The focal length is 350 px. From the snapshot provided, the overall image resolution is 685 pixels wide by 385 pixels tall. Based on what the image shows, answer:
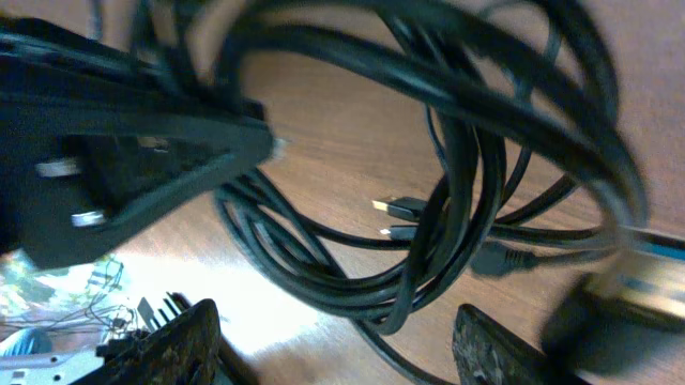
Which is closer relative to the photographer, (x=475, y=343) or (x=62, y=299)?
(x=475, y=343)

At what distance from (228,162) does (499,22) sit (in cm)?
43.0

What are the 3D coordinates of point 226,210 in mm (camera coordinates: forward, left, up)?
(150, 49, -8)

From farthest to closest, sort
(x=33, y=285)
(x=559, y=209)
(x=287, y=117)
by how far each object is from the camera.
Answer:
(x=33, y=285) → (x=287, y=117) → (x=559, y=209)

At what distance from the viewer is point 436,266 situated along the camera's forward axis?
4.55 inches

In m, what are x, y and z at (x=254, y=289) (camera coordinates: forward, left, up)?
(0.516, 0.127, -0.144)

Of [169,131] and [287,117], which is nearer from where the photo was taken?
[169,131]

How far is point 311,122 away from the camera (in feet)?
1.884

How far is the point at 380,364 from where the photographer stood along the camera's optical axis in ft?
1.194

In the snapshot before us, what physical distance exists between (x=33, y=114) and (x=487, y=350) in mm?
119

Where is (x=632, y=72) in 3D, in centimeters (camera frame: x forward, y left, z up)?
(31.8, -27.0, 11.1)

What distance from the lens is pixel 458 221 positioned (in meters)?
0.106

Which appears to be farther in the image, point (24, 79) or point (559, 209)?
point (559, 209)

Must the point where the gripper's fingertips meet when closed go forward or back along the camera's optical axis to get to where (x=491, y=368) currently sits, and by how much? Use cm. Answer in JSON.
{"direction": "back", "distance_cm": 2.2}

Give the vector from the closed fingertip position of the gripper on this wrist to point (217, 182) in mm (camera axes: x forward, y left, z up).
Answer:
(32, 44, 38)

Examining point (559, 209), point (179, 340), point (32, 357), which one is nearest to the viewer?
point (179, 340)

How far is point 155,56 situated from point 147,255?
770 millimetres

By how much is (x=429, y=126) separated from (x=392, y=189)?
0.299ft

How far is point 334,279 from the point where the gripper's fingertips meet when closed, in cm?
4.9

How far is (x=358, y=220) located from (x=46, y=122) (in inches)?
14.87

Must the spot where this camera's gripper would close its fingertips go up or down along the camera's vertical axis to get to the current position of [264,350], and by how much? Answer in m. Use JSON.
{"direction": "down", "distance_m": 0.177}

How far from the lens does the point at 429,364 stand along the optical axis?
33.5 cm

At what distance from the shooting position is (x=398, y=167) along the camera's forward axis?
437 mm

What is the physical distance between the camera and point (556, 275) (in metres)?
0.299

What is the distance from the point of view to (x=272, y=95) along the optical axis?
2.220 feet

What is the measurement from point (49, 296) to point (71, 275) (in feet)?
0.505

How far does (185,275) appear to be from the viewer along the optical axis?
0.637 meters
